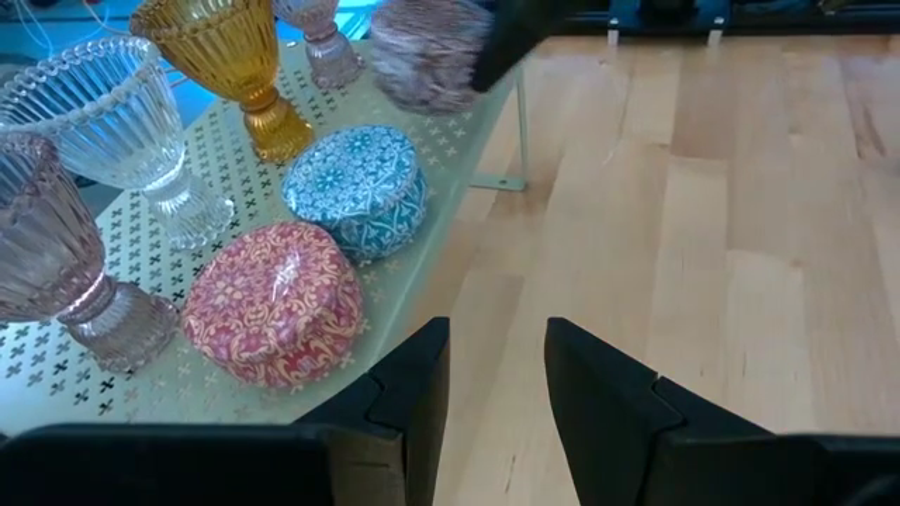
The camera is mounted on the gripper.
From this photo, how wide is the pink mosaic holder at (274, 304)? No need to be exact.
~58mm

width of the blue mosaic holder at (352, 183)? No need to be exact.
~64mm

Estimate the camera's range to the amber cup at (224, 56). No need to be exact.
~229mm

Give me the depth of the pinkish stemmed cup at (56, 231). No need to be exact.
~153mm

